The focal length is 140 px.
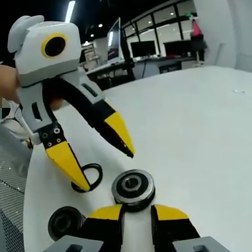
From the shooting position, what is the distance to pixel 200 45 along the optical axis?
1.664 m

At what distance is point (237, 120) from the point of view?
0.202 metres

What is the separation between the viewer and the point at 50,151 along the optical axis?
0.108 m

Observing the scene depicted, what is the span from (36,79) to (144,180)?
0.491ft

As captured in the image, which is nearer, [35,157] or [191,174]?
[191,174]

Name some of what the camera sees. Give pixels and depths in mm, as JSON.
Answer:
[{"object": "wheel", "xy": [133, 187], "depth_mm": 122}]

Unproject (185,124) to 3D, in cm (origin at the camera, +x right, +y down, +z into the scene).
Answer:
(10.5, -0.4, 23.2)

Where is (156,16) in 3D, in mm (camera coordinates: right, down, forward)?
(676, -2781, 2642)

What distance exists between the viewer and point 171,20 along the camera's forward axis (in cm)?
239.3

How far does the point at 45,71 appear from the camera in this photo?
116 millimetres

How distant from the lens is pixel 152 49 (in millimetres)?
2216

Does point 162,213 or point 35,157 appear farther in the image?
point 35,157

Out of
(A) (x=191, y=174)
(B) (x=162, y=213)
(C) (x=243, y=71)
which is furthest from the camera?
(C) (x=243, y=71)

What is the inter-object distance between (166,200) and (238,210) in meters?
0.076

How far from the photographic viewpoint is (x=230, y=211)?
83mm

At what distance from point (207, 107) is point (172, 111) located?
8.2 cm

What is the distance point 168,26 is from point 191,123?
342.9 cm

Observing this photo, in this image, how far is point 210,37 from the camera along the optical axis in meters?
1.441
